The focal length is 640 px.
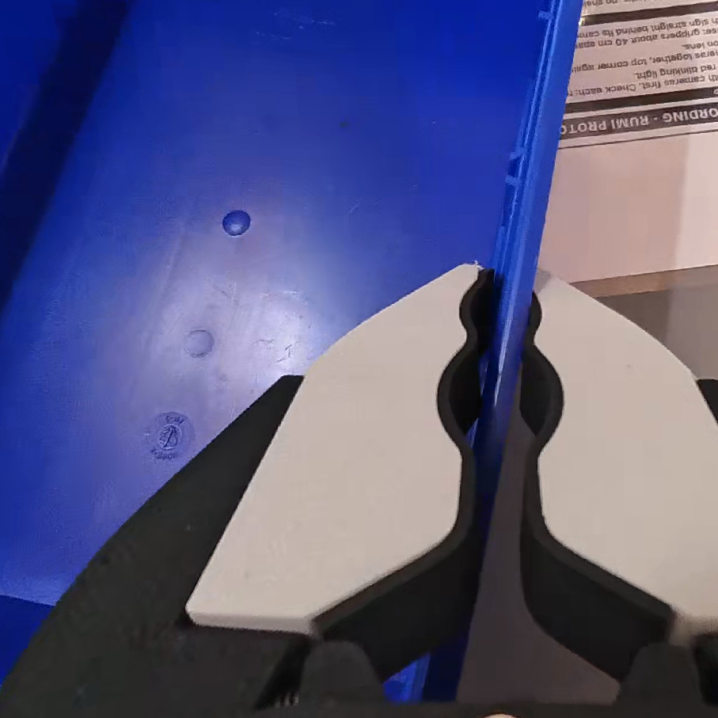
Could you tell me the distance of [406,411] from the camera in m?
0.090

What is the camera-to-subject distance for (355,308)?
221 mm

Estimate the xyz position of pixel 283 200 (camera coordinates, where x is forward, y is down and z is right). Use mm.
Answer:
(235, -57, -23)

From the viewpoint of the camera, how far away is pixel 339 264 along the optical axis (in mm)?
225

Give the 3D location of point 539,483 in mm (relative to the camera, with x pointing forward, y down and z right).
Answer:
(77, 15, 23)

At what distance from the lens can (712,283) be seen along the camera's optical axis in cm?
19.7

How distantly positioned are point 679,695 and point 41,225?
9.83 inches

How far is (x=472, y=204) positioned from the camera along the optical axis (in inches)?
8.65

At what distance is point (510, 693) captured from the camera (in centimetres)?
19.1

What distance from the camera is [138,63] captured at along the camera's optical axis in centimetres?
25.8

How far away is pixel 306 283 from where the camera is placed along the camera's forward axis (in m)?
0.226

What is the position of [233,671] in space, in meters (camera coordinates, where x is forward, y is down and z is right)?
(0.066, 0.029, -0.010)

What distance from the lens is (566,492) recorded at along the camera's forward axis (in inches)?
2.93
